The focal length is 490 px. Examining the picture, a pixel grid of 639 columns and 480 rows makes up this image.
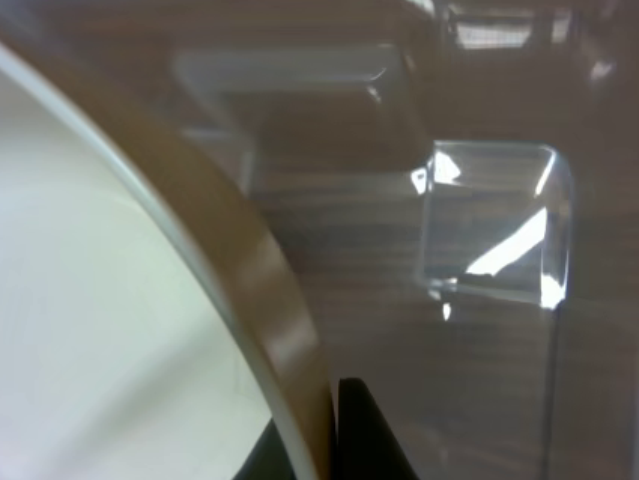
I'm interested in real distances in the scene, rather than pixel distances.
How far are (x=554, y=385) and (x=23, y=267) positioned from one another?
22.2cm

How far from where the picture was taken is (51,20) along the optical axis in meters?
0.338

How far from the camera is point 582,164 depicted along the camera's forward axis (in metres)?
0.235

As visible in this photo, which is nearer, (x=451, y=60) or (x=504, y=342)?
(x=504, y=342)

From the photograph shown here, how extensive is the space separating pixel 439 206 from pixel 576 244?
0.067 metres

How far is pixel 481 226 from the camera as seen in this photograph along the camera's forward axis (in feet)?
0.798

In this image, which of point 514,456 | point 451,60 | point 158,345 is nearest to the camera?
point 158,345

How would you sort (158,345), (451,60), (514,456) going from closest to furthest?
(158,345), (514,456), (451,60)

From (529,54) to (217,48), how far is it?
180 mm

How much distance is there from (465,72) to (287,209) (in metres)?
0.120

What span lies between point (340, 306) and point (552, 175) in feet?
0.409

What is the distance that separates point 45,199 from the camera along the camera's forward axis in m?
0.144

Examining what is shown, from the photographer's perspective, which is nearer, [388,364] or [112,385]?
[112,385]

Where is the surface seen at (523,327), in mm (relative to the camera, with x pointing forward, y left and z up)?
(232, -98, -42)

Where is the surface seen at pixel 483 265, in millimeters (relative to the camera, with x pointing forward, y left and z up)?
(241, -81, -13)

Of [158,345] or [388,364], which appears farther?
[388,364]

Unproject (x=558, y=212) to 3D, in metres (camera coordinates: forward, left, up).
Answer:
(0.234, -0.116, 0.013)

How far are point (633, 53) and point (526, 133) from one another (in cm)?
6.3

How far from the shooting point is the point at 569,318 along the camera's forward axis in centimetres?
22.8

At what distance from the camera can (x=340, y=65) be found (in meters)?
0.275

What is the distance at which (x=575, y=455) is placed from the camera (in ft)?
0.724

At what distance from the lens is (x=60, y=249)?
147mm

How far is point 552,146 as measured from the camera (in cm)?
23.9
